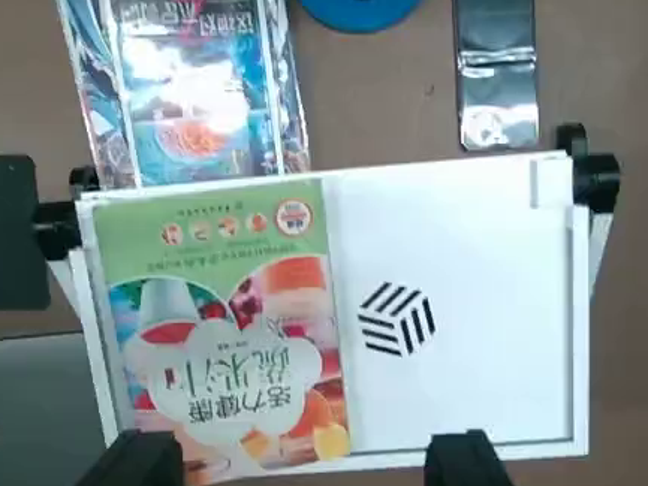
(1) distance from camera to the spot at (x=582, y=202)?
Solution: 442 mm
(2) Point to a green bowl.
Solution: can't see any green bowl
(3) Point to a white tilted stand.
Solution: (x=458, y=317)
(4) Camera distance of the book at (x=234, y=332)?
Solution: 478 mm
